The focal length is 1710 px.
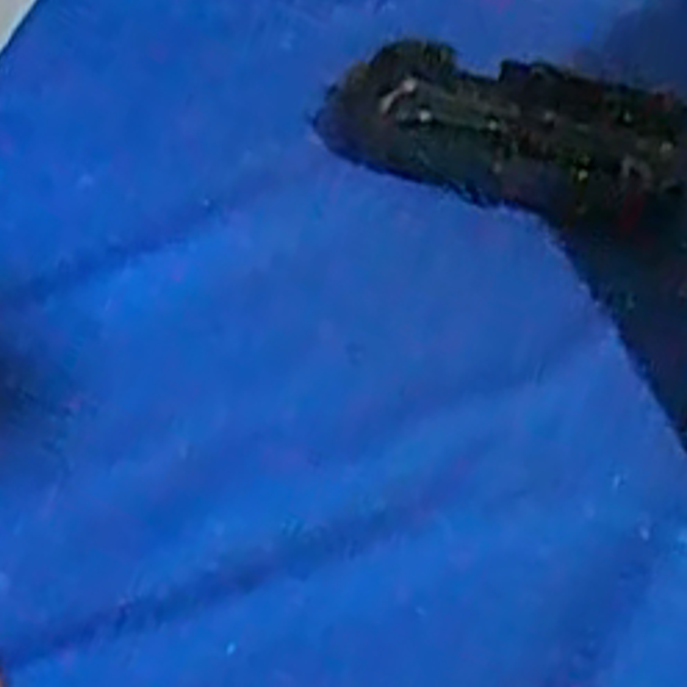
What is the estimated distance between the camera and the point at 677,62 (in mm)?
592

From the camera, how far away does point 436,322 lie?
510mm

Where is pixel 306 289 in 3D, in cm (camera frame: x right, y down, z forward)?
(-1.2, -1.7, 54.3)

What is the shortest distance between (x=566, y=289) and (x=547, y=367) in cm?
2.8

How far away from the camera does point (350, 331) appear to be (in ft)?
1.73

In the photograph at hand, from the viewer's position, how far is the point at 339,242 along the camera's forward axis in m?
0.54

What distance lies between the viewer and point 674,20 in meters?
0.60

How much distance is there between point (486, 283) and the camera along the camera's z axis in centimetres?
51.1

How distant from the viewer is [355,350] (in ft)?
1.71

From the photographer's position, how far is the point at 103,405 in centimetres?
52.9

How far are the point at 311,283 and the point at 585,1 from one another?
0.17 metres

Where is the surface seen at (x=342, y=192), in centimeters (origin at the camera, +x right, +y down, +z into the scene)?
(0.0, -4.9, 55.0)

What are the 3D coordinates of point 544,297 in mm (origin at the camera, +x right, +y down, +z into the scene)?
(59, -13, 502)

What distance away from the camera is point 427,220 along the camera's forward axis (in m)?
0.53

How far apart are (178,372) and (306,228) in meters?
0.06
